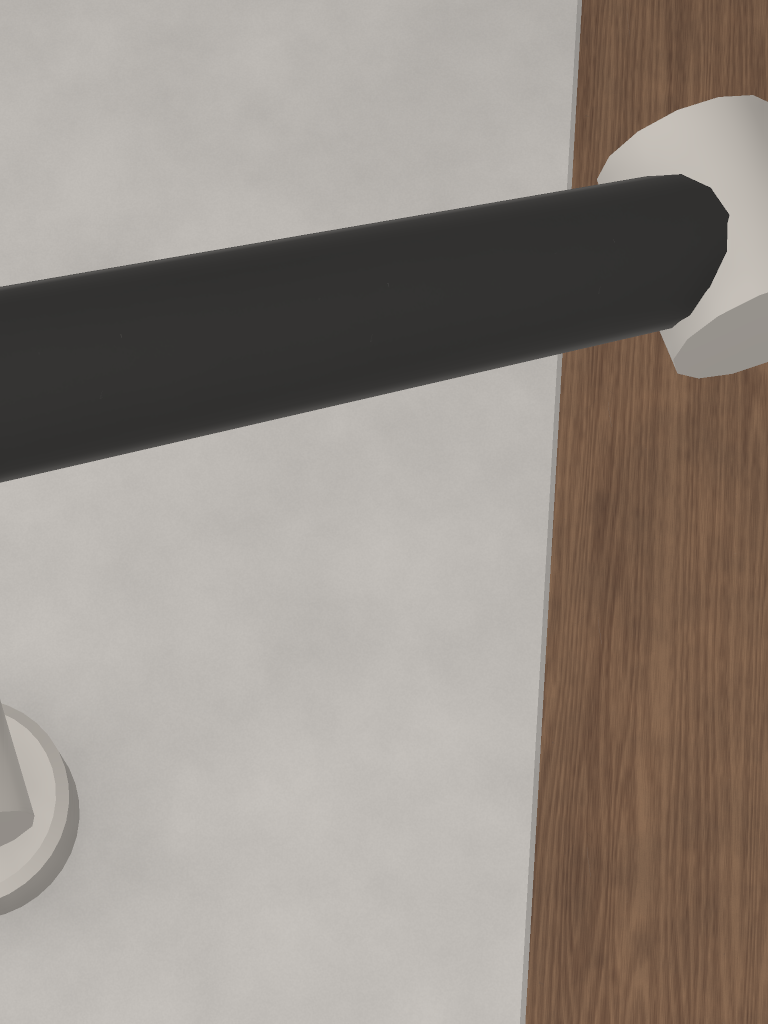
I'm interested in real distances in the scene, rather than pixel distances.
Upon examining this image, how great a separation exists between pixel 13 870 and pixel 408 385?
28.1 cm

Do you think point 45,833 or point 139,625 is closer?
point 45,833

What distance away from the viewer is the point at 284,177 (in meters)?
0.879

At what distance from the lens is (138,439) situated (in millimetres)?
503

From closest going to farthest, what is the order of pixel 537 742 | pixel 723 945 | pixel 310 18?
pixel 537 742 → pixel 310 18 → pixel 723 945

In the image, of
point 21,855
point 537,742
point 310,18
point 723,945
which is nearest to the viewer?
point 21,855

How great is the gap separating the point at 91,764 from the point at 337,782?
0.295ft

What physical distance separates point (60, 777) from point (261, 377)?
0.290m

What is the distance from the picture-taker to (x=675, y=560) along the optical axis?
1702mm

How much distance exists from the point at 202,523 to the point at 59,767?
115 mm

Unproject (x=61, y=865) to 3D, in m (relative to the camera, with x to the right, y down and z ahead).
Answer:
(-0.114, 0.125, 0.778)

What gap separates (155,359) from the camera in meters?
0.495

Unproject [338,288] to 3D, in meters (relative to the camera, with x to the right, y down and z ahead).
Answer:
(-0.011, -0.054, 0.527)

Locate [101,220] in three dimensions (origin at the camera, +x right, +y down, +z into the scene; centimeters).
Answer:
(-11.2, -11.6, 87.3)

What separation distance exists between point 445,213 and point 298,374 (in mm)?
73

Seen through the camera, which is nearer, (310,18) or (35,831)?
(35,831)

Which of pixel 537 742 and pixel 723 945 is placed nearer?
pixel 537 742

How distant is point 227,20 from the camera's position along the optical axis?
90.3 centimetres

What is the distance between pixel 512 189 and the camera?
876 millimetres

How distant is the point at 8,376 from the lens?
47.3 cm

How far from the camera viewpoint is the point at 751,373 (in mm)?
1754

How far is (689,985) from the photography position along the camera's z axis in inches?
62.73

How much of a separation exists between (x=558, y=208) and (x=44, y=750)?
29.7 cm
